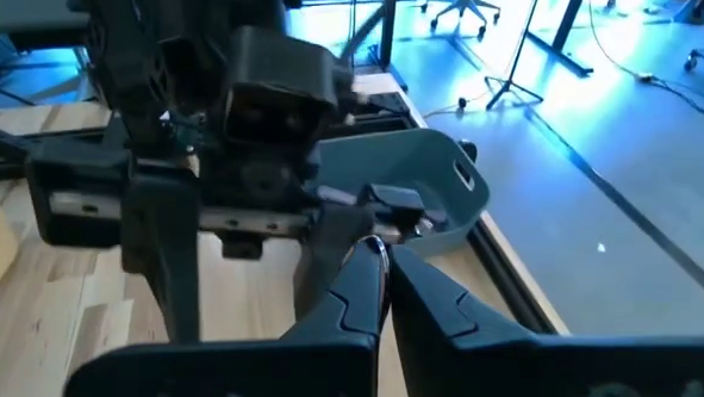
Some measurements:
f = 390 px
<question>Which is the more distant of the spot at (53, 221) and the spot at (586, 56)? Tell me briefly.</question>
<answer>The spot at (586, 56) is further.</answer>
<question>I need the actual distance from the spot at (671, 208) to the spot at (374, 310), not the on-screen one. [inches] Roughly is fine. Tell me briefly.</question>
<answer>Close to 87 inches.</answer>
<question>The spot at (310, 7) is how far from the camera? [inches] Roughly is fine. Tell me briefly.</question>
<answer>124 inches from the camera.</answer>
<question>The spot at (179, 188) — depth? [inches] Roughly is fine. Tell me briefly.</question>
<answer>Around 7 inches.</answer>
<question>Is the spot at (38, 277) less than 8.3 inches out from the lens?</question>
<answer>nope</answer>
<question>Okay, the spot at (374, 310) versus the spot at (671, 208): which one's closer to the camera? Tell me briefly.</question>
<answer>The spot at (374, 310), by the look of it.</answer>
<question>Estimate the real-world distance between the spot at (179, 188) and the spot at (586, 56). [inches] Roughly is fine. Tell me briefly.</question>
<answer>It's about 133 inches.</answer>
